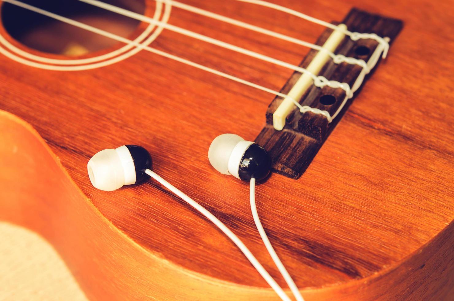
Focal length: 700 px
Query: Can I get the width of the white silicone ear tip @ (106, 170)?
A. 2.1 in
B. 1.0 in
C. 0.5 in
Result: C
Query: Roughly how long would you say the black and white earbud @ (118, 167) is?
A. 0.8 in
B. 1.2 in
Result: A
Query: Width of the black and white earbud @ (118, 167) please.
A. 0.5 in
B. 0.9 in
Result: A
